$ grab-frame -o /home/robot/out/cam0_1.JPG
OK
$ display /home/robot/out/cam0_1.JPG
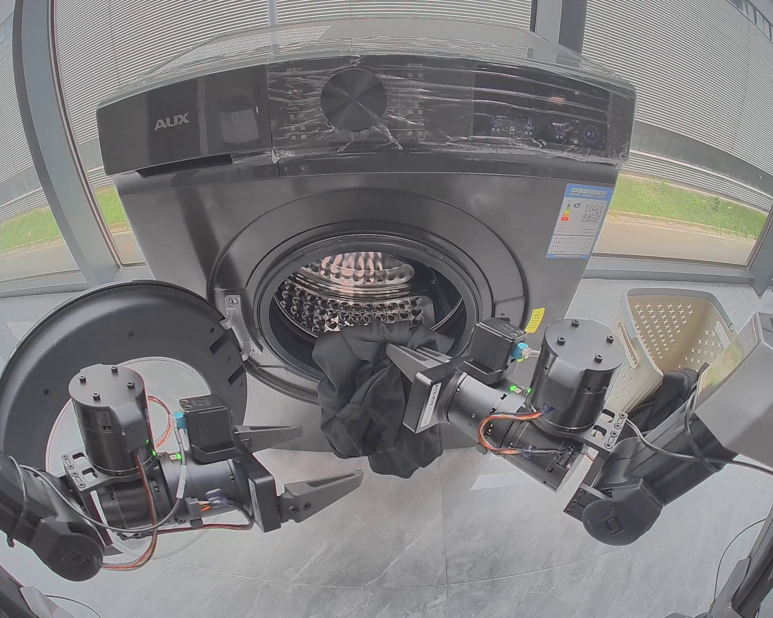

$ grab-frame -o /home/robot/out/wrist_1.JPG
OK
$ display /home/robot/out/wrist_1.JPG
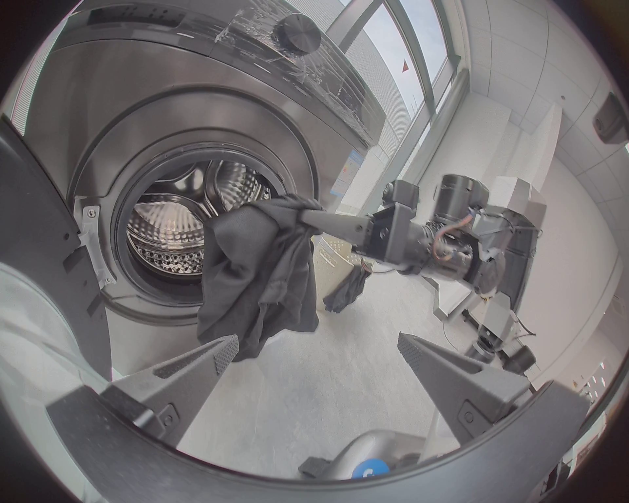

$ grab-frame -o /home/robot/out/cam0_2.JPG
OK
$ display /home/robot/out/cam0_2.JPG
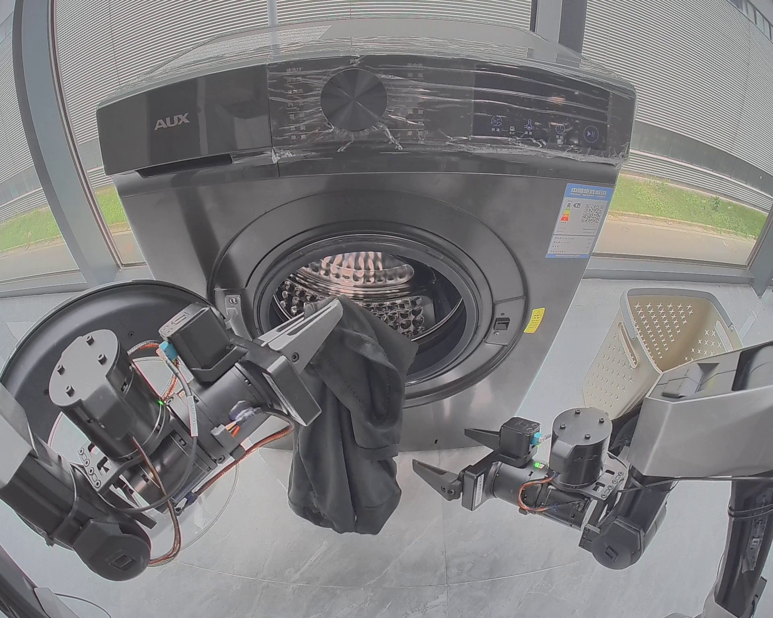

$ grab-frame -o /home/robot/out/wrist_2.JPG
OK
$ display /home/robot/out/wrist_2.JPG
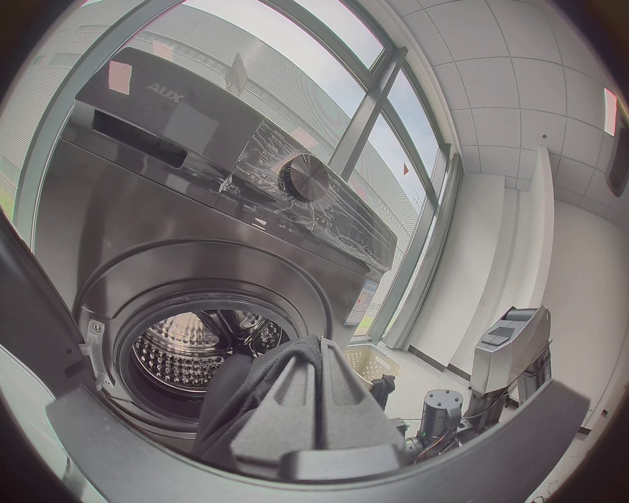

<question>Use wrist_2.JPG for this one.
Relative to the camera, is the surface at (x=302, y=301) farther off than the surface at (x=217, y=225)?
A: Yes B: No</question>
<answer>A: Yes</answer>
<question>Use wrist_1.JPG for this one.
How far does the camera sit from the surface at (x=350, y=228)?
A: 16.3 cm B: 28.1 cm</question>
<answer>A: 16.3 cm</answer>
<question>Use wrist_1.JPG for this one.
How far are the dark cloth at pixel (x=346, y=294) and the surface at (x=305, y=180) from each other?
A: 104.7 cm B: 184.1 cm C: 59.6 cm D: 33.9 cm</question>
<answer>C: 59.6 cm</answer>
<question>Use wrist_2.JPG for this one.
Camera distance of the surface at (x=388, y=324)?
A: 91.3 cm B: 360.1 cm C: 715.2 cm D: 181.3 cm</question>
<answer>D: 181.3 cm</answer>
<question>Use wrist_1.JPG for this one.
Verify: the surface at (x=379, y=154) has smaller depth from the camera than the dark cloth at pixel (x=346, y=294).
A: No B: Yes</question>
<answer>A: No</answer>
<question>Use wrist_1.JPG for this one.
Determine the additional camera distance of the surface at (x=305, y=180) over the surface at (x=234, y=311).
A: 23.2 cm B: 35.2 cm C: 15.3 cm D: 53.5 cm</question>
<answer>C: 15.3 cm</answer>
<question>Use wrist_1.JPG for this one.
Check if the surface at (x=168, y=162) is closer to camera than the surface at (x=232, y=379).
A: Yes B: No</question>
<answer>A: Yes</answer>
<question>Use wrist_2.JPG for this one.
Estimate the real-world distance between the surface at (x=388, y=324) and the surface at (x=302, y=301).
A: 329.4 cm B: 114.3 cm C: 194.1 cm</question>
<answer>C: 194.1 cm</answer>
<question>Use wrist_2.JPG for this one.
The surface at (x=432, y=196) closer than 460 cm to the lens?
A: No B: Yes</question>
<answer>B: Yes</answer>
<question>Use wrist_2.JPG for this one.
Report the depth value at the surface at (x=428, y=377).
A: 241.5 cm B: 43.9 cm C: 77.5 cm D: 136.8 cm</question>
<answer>D: 136.8 cm</answer>
